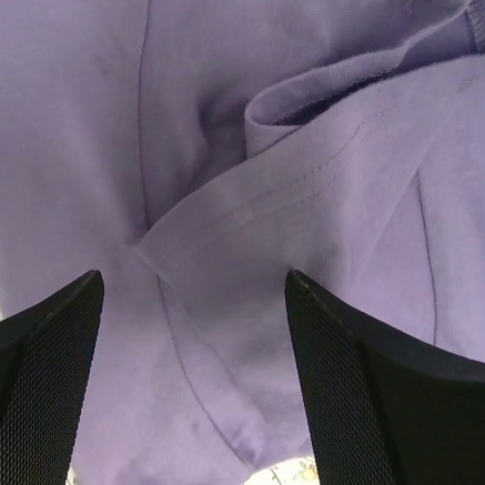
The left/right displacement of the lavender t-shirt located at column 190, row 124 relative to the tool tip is 0.1 cm to the left.
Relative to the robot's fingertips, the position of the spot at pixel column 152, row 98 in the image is higher.
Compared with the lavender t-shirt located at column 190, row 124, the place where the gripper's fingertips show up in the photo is lower.
